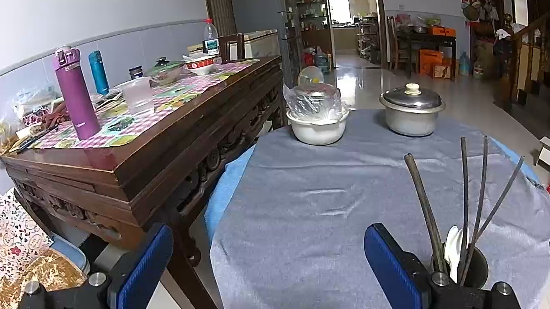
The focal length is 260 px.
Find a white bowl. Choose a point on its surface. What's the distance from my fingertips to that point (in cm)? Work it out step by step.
Where the fingertips would meet: pixel (265, 222), depth: about 13.1 cm
White bowl: pixel (312, 133), depth: about 70.0 cm
Forward = object depth - fingertip depth = 70.0 - 13.1 = 56.9 cm
Right of the fingertips: about 12.7 cm
Down from the fingertips: about -9.4 cm
Straight-line distance = sqrt(forward^2 + right^2 + down^2) = sqrt(56.9^2 + 12.7^2 + (-9.4)^2) = 59.1 cm
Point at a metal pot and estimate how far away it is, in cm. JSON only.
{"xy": [411, 109], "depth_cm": 63.6}
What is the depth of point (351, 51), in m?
4.740
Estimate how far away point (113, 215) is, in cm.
39.3
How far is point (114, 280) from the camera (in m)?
0.076
